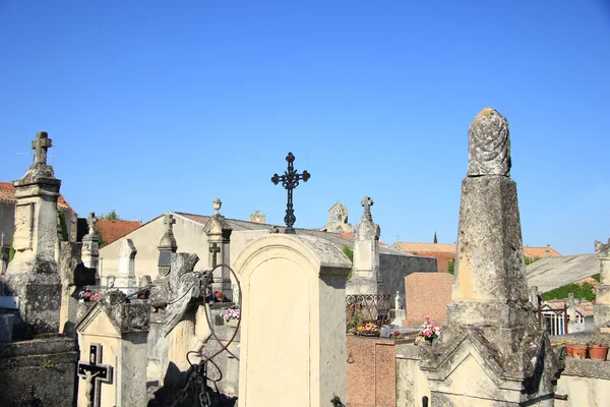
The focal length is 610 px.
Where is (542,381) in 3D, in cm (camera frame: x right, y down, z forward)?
(217, 162, 560)

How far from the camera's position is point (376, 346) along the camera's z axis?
903 cm

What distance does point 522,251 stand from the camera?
6004mm

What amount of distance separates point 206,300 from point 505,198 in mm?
5722

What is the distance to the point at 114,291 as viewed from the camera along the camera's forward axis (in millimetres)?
7641

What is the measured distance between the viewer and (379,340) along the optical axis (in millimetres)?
9117

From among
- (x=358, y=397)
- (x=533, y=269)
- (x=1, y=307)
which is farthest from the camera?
(x=533, y=269)

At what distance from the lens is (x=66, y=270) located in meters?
11.4

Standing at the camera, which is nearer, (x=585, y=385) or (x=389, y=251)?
(x=585, y=385)

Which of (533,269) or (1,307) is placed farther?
(533,269)

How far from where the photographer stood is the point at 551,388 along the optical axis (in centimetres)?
571

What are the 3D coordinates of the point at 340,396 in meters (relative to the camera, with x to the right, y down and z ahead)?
(0.33, 1.82, 5.79)

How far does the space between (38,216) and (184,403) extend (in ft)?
10.8

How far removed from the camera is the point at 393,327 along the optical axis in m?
13.2

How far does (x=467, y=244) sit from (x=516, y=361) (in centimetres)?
122

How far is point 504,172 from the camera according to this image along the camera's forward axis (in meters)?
6.02

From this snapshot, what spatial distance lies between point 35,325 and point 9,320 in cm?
34

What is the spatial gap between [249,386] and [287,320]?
859mm

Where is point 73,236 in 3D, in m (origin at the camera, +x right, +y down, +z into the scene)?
(-10.48, 1.50, 27.81)

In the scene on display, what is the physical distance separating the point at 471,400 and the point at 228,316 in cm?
655

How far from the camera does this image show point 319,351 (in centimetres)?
556

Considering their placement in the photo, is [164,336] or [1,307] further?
[164,336]

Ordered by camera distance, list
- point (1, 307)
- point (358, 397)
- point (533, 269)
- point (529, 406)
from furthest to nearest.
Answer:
1. point (533, 269)
2. point (358, 397)
3. point (1, 307)
4. point (529, 406)
